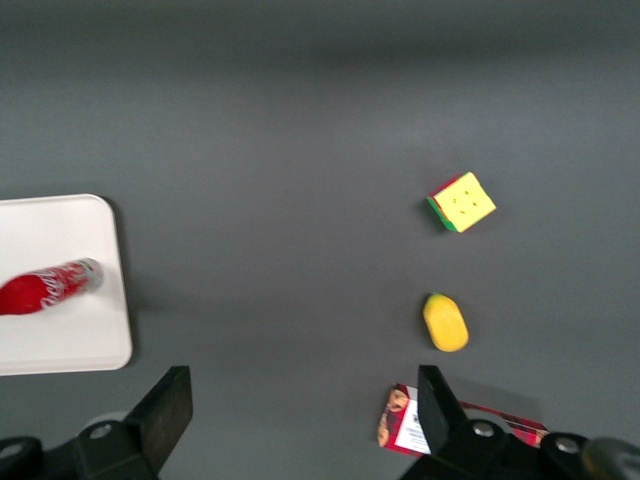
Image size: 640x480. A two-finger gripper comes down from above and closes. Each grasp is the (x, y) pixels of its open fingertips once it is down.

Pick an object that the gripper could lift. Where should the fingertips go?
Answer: [[439, 178], [473, 226]]

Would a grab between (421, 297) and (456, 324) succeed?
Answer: No

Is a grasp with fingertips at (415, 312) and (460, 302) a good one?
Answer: Yes

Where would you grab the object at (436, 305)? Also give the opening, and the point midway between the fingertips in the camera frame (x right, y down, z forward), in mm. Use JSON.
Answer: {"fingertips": [[419, 327], [464, 312]], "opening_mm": 68, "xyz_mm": [168, 114, 552]}

